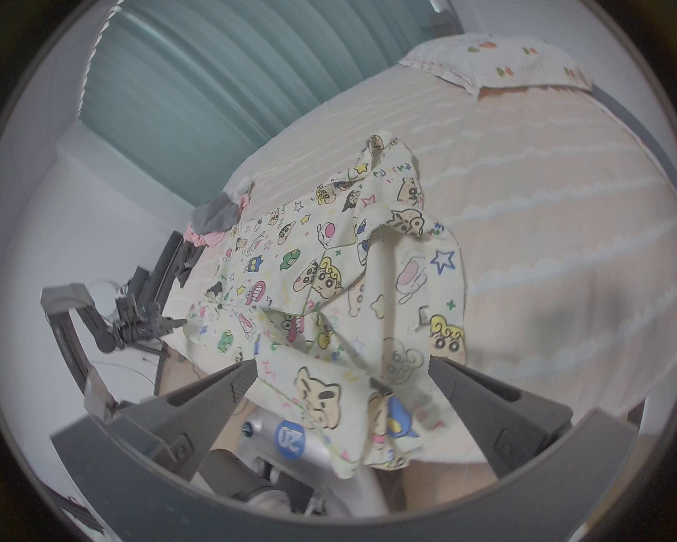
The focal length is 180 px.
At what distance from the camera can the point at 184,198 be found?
76.42 inches

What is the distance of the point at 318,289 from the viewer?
211 mm

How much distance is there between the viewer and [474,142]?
0.195 meters

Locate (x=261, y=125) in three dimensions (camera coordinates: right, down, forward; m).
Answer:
(-0.662, -1.255, 1.234)

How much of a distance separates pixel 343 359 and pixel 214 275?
508 millimetres

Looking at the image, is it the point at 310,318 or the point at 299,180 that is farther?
the point at 299,180

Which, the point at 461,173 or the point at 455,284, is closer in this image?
the point at 455,284

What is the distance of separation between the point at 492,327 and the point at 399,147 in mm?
273

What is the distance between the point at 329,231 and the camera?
0.914 ft

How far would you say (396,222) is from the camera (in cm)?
16.9

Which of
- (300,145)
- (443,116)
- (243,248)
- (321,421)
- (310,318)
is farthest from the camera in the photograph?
(300,145)

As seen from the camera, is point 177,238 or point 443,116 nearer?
point 443,116

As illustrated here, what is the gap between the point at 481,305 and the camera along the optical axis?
13.2cm

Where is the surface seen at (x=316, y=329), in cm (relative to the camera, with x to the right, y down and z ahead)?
(-2.5, 6.7, 20.4)

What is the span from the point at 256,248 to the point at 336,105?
2.670 feet

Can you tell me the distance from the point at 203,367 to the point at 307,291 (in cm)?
34.9

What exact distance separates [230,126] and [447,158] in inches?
73.57

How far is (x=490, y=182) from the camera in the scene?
0.537ft

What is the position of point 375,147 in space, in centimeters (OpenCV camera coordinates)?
(6.8, -22.4, 28.9)

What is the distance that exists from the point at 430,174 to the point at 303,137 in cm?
66.6

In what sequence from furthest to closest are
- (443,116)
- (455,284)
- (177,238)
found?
(177,238)
(443,116)
(455,284)

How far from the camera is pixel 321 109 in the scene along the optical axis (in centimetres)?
81.9

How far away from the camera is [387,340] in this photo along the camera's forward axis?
0.534ft
